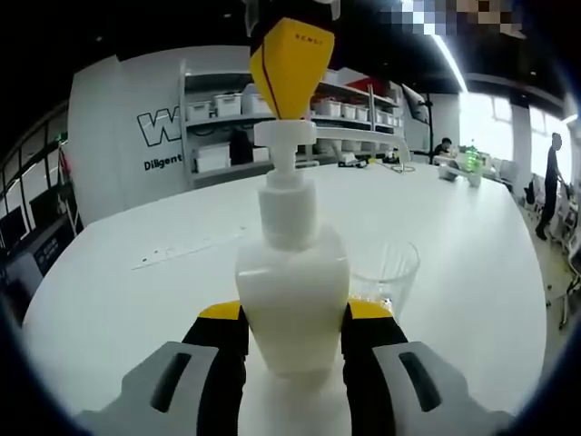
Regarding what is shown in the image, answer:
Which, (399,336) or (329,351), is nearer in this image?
(399,336)

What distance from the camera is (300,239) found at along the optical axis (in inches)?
3.53

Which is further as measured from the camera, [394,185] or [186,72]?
[186,72]

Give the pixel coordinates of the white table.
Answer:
[137,308]

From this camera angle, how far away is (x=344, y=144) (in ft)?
9.948

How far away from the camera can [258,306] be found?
0.283 ft

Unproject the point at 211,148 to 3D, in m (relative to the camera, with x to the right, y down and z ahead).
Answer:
(-0.934, -0.786, 1.915)

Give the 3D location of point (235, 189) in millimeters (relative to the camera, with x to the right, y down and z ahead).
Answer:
(-258, -127, 800)

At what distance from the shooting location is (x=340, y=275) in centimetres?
8.5

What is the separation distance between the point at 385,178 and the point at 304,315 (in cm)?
89.9

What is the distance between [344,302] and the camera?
9.1 centimetres

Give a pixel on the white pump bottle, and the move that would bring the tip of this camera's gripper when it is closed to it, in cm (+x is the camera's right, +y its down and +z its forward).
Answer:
[292,300], offset (0.1, -1.3, -4.0)

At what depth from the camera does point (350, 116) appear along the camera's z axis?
2765 millimetres

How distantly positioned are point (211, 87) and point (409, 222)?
254.2 cm

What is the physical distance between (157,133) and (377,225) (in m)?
2.630

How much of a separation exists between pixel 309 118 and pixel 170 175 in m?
1.959

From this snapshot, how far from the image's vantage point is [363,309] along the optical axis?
9.3 cm

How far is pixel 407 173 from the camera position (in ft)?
3.114

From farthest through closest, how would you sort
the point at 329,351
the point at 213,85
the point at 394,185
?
the point at 213,85
the point at 394,185
the point at 329,351
